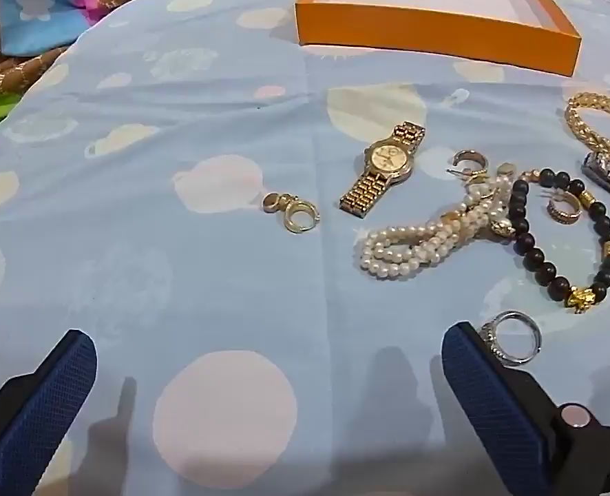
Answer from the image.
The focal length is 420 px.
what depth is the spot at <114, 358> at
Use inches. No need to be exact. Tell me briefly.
The spot at <114, 358> sits about 6 inches away.
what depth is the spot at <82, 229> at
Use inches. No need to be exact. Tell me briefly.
The spot at <82, 229> sits about 7 inches away.
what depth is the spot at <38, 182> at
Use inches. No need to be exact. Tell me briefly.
The spot at <38, 182> sits about 8 inches away.
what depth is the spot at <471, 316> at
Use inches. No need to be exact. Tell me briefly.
The spot at <471, 316> sits about 6 inches away.
